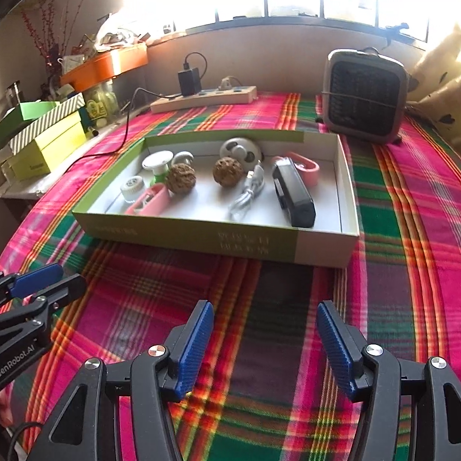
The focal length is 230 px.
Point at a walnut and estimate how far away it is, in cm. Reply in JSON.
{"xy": [228, 172], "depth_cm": 20.1}
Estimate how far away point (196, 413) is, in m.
0.099
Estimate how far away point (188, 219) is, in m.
0.139
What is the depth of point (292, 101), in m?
0.422
